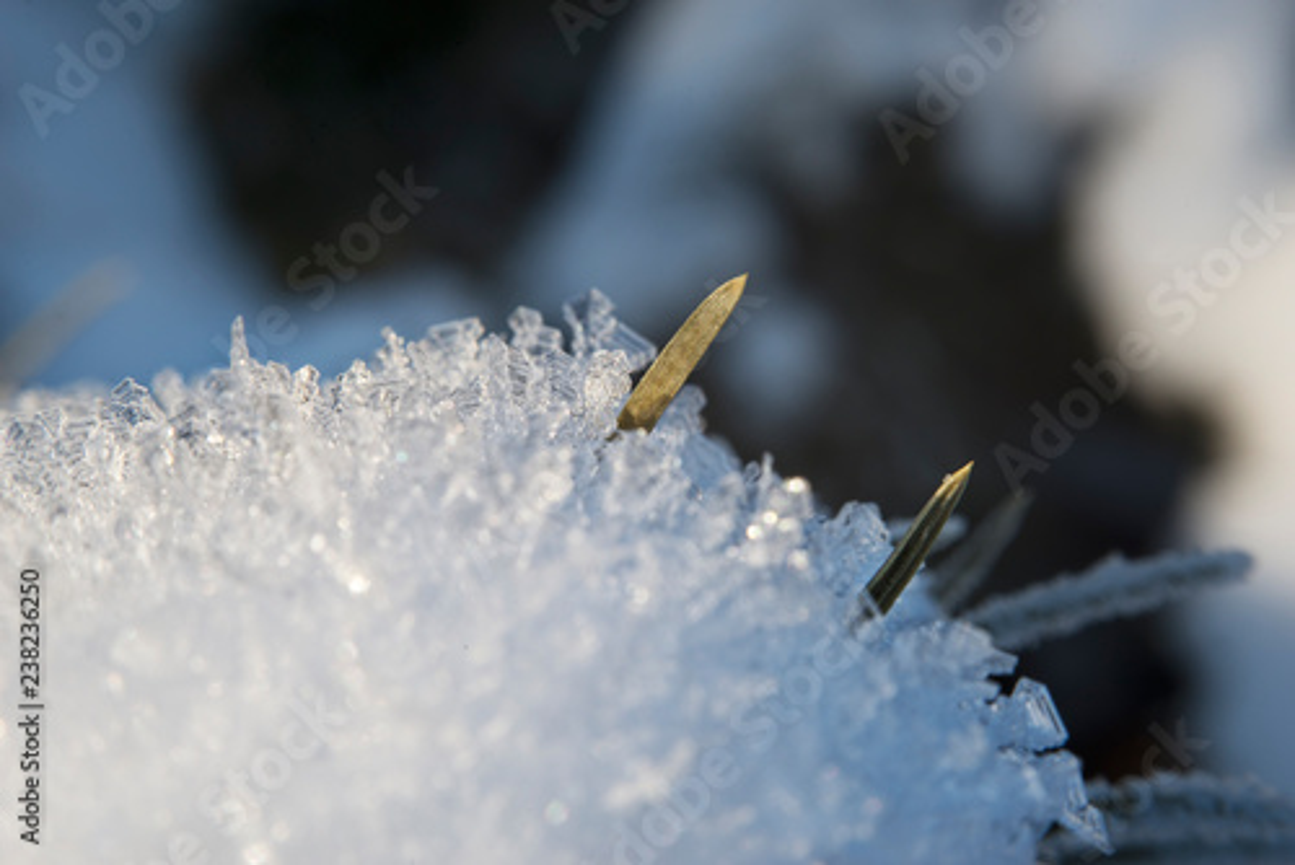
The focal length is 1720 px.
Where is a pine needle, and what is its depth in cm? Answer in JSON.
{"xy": [1102, 594], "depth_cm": 10.4}
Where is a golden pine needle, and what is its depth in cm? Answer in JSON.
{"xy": [679, 358], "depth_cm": 8.3}
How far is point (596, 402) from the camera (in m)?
0.08
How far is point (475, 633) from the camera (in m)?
0.07
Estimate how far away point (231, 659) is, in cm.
7.0
